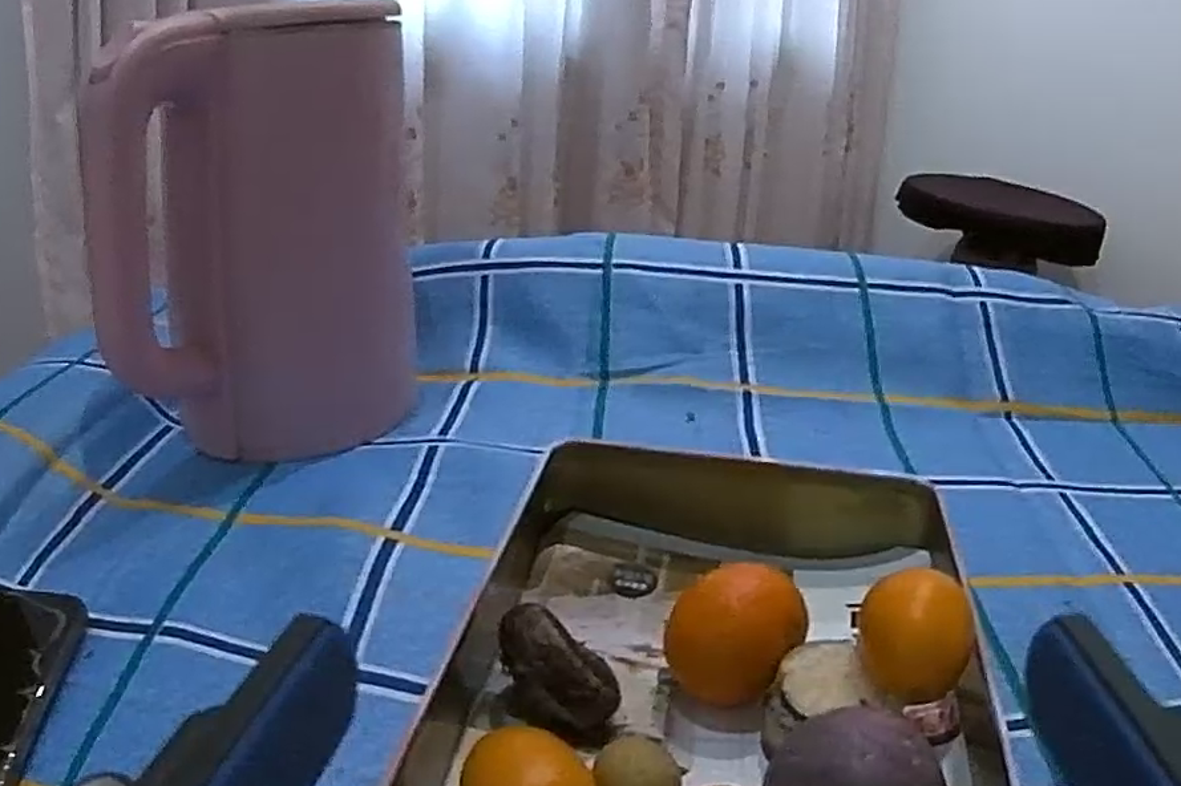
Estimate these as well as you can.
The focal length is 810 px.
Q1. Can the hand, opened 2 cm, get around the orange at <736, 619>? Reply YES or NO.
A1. NO

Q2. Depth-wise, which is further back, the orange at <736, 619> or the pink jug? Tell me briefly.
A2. Probably the pink jug.

